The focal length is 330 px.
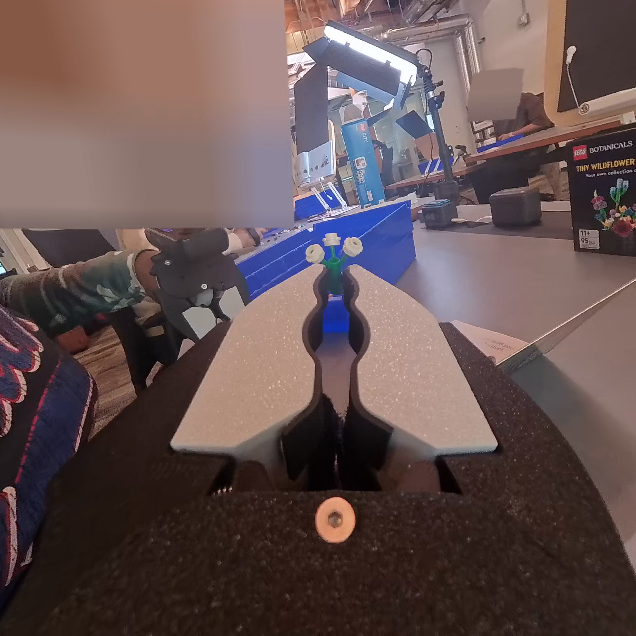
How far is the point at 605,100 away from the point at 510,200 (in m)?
0.19

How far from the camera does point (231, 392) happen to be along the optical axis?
7.8 cm

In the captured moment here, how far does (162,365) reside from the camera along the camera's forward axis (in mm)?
1232

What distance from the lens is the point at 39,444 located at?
24.7 centimetres

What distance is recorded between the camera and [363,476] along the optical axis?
0.21 meters

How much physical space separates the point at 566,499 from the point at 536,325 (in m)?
0.28

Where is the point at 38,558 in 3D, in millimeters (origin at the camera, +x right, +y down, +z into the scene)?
(-41, 35, 56)

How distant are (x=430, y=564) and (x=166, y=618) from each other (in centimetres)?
3.4

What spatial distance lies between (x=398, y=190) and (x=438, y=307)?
3270 mm

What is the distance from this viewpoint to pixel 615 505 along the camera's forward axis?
15.2 cm

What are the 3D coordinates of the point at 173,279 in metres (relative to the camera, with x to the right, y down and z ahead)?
(-0.145, -0.043, 0.350)

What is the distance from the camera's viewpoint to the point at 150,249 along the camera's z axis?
0.39 metres

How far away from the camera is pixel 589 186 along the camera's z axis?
343 mm

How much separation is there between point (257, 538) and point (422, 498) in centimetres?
2.5

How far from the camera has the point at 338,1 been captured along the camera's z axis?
14.484 feet

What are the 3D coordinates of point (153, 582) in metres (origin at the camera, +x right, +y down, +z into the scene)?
(-0.021, 0.034, 0.049)

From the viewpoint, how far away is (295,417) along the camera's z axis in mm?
72

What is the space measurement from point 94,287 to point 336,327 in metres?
0.29
